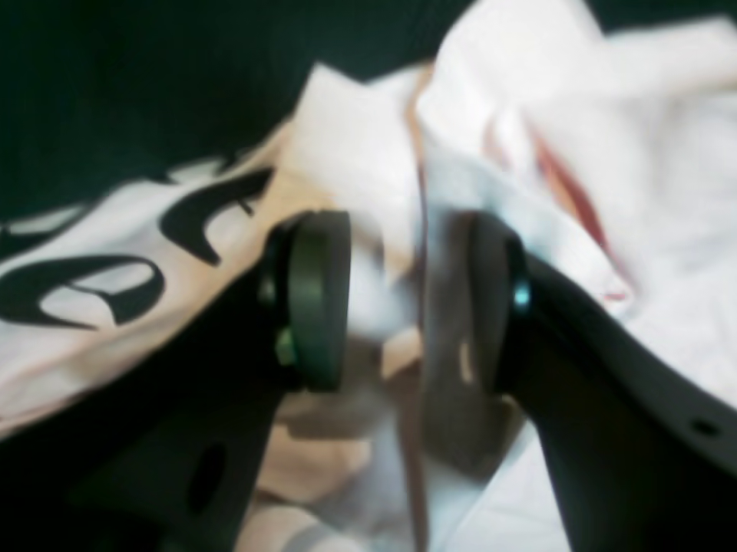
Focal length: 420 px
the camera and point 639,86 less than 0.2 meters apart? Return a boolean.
true
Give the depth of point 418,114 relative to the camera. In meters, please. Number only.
0.105
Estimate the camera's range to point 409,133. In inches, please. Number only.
4.8
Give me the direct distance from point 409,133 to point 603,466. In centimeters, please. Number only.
9.5
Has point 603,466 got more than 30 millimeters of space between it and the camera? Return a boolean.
true
